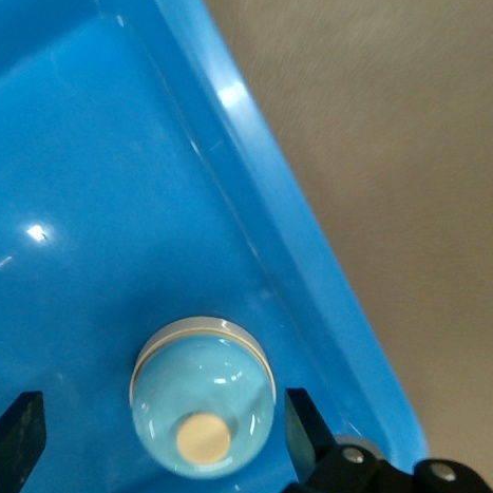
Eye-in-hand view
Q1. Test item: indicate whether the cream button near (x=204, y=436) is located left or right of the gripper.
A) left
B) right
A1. B

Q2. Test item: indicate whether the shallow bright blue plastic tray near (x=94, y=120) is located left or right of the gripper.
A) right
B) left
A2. B

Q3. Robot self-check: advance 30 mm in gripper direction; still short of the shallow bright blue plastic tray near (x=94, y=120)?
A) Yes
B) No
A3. B

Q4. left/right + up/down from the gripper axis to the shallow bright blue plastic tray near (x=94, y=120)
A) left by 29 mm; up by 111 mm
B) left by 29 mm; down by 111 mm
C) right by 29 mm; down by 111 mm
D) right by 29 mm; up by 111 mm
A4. A

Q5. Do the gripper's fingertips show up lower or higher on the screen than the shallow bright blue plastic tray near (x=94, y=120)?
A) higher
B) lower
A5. B

